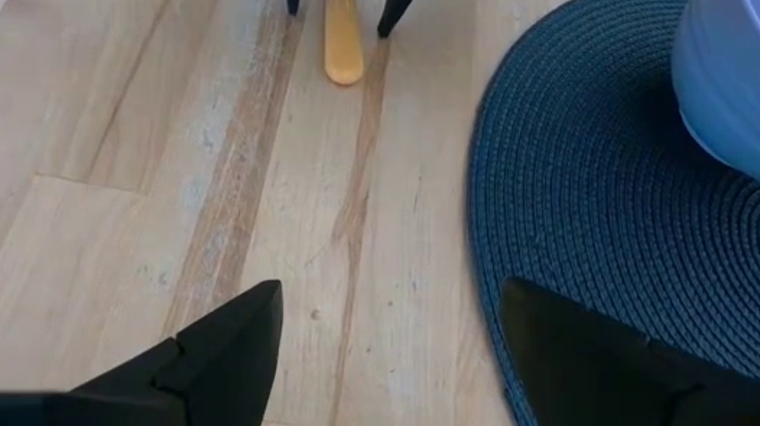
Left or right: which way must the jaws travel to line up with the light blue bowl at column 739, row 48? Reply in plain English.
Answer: For the light blue bowl, it's right.
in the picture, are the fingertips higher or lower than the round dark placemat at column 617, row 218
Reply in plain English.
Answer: In the picture, the fingertips appear lower than the round dark placemat at column 617, row 218.
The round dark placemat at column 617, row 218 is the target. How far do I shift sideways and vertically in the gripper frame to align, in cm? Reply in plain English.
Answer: It's 12.4 centimeters right and 2.7 centimeters down in the gripper's frame.
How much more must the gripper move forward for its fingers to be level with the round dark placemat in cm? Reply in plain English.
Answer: Looks like 11.9 centimeters.
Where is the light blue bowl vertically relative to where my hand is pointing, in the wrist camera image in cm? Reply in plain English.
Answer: Shift 5.3 centimeters up to line up.
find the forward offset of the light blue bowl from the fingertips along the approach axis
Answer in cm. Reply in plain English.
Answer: Around 10.7 centimeters forward.
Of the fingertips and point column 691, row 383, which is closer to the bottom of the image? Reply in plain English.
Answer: Point column 691, row 383 is closer to the bottom edge than the fingertips.
